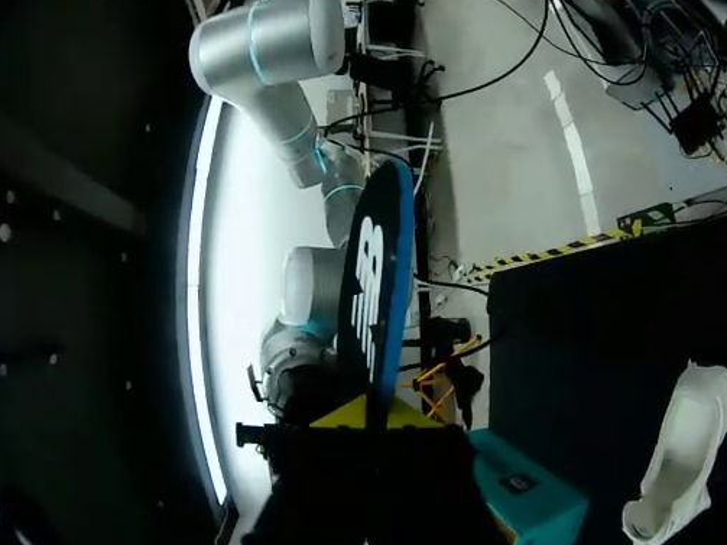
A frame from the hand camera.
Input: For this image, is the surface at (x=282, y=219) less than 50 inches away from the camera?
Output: no
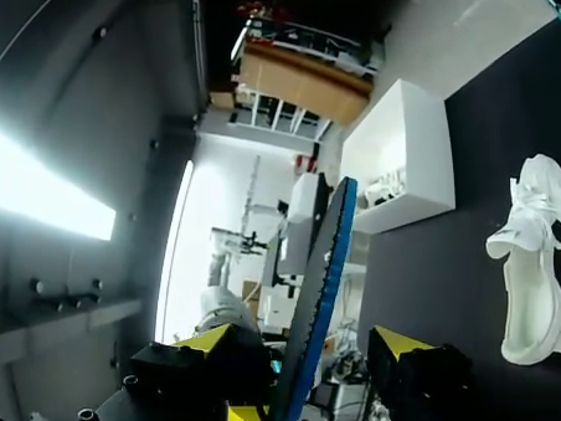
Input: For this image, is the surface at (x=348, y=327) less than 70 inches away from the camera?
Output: no
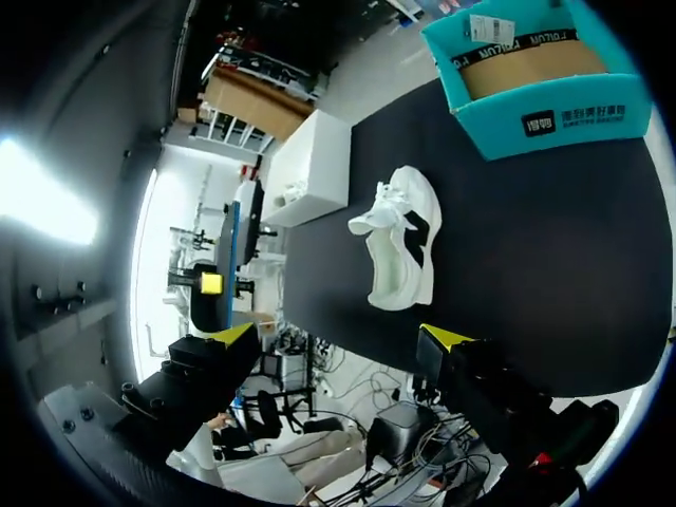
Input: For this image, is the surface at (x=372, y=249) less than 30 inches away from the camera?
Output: yes
